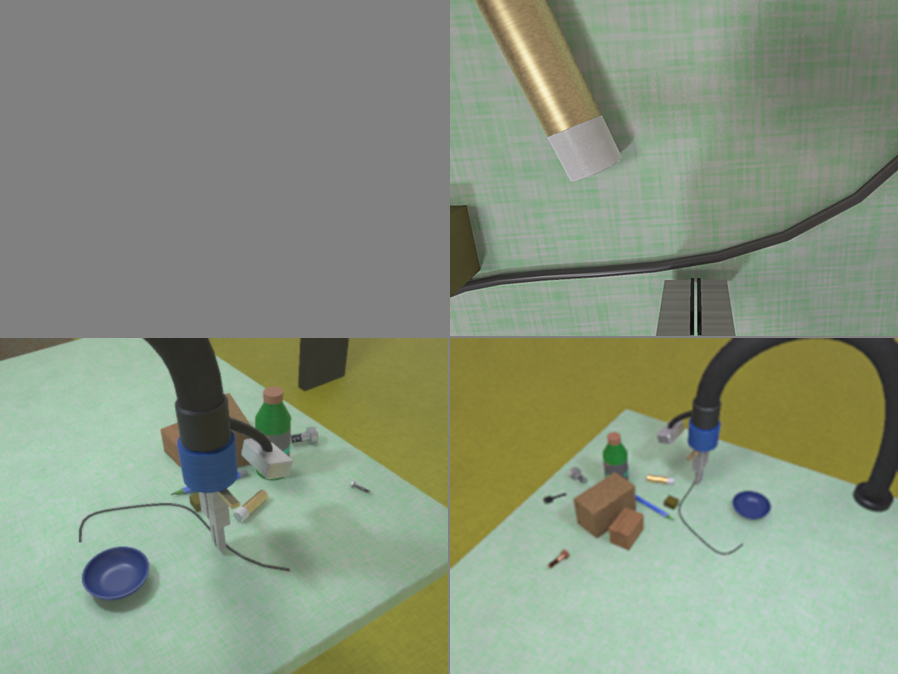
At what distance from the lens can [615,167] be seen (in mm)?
116

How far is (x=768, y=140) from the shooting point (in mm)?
111

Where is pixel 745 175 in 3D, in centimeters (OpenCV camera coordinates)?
(2.7, 0.3, 11.5)

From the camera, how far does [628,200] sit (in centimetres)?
11.9

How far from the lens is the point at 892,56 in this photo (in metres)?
0.102

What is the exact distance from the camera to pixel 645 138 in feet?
0.370

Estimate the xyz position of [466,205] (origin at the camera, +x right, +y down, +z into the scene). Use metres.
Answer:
(-0.077, 0.014, 0.122)

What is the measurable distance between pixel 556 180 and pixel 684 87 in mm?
58

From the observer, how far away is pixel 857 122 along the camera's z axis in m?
0.108

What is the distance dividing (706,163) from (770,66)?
0.132ft

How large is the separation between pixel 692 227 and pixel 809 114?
6.0 cm

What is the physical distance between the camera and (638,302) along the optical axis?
131 mm

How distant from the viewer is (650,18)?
0.102 meters

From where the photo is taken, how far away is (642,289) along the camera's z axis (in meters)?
0.129

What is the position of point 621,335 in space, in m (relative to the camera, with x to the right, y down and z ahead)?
(-0.022, 0.072, 0.135)

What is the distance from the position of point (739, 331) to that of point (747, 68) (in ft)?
0.358
